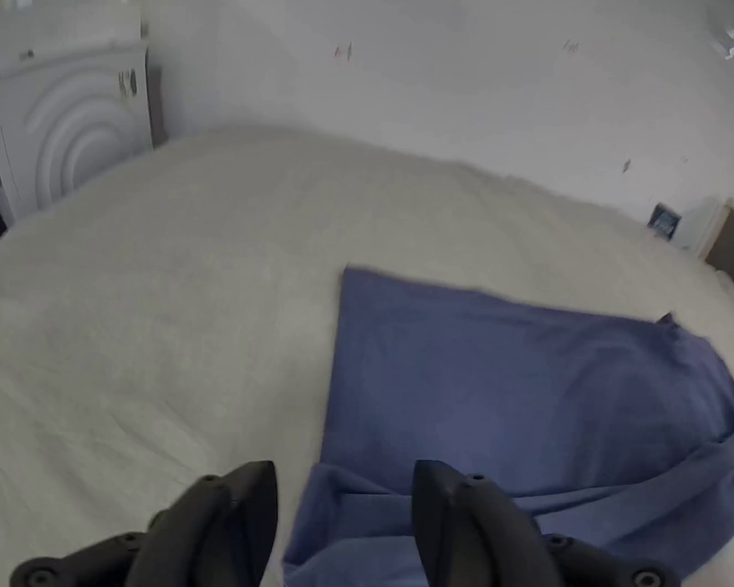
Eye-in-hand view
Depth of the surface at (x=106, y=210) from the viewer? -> roughly 35.9 cm
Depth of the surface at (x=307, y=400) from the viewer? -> roughly 19.4 cm
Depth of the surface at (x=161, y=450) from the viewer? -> roughly 14.6 cm
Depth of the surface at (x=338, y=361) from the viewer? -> roughly 22.1 cm
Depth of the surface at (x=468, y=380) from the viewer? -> roughly 22.5 cm
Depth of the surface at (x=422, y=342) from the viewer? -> roughly 24.8 cm
